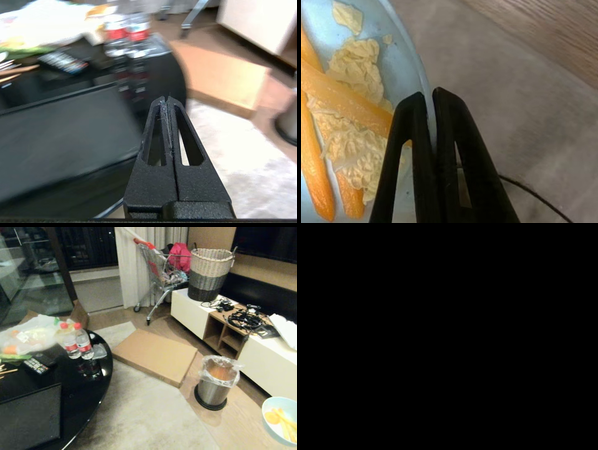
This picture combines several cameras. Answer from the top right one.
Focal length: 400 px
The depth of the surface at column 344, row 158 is 5.6in.
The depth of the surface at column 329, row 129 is 5.6in.
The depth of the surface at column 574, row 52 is 30.4in.
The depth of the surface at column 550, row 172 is 32.3in.
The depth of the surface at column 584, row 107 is 31.2in.
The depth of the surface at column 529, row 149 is 31.6in.
